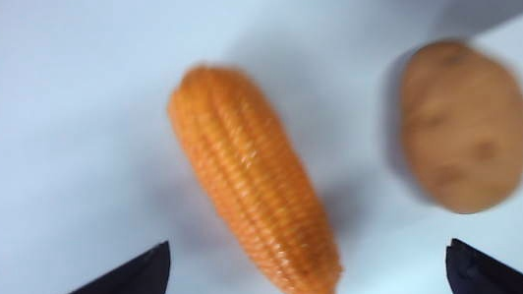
**Question:** In a list sorted by decreasing x-coordinate, would an object exactly at the image centre come after or before the potato located at [464, 105]? Return JSON.
**Answer:** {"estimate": "after"}

**Question:** Suppose the potato located at [464, 105] stays put and the gripper edges left from the camera's view. Does the gap between them shrink? Return JSON.
**Answer:** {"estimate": "no"}

